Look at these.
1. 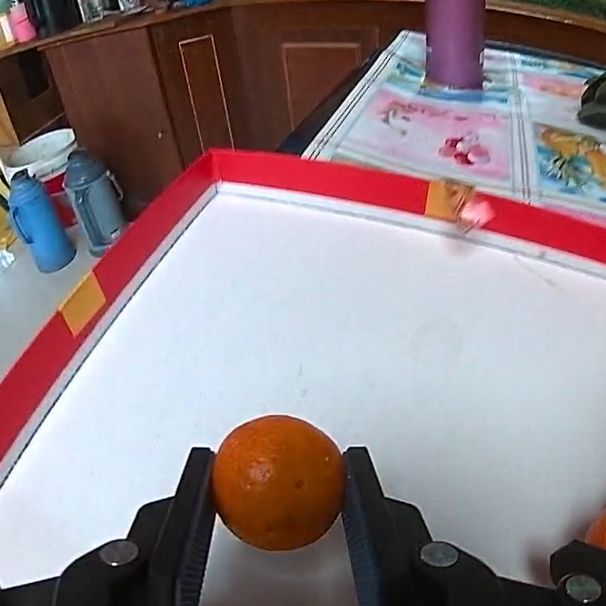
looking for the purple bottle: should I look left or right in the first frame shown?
right

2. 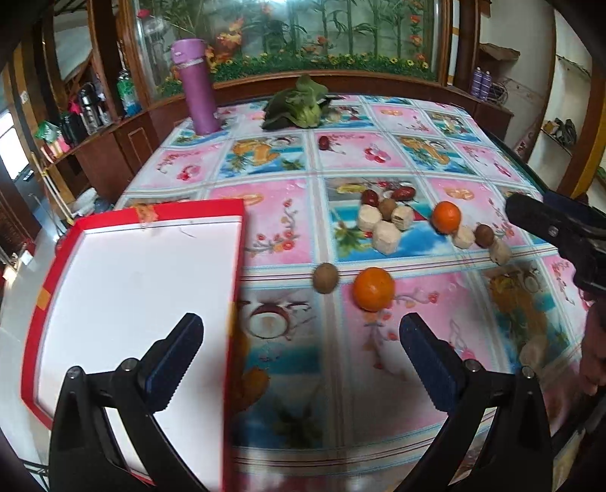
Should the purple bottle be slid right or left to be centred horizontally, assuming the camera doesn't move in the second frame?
right

